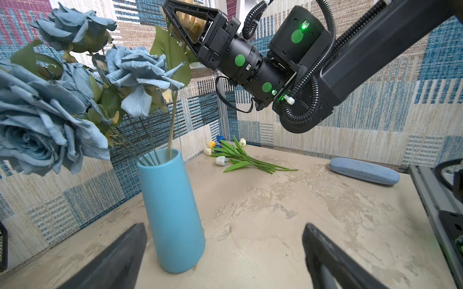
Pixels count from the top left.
How far to go forward till I'm level with the blue vase at (177, 232), in inches? Roughly is fine. -> 5 inches.
The blue vase at (177, 232) on the left side of the tool? Return a boolean. -> True
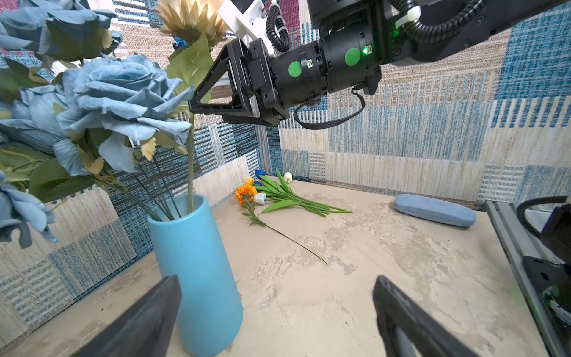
How far to go forward till I'm level with the blue vase at (187, 242), in inches? Roughly is fine. -> 5 inches.
The blue vase at (187, 242) on the left side of the tool? Return a boolean. -> True
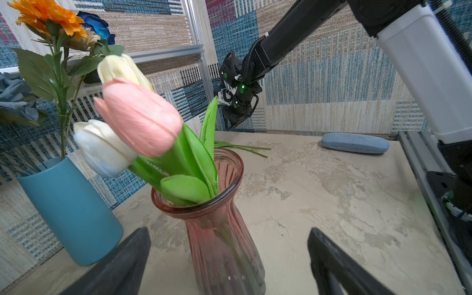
How far to go forward till I'm level with the big green leaf at (35, 69), in inches? Roughly is fine. -> 9 inches.
The white tulip at (109, 156) on the left side of the tool? Return a boolean. -> True
